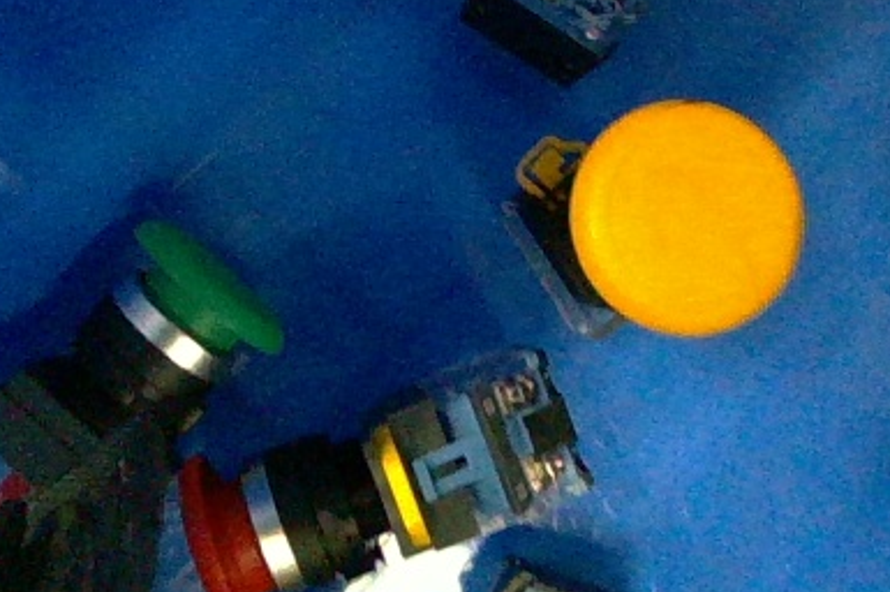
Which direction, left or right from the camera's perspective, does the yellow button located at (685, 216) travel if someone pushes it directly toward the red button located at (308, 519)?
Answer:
left
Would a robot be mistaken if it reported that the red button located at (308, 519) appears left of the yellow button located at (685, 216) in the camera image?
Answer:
no
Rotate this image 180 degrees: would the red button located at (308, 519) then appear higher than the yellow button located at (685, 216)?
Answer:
yes
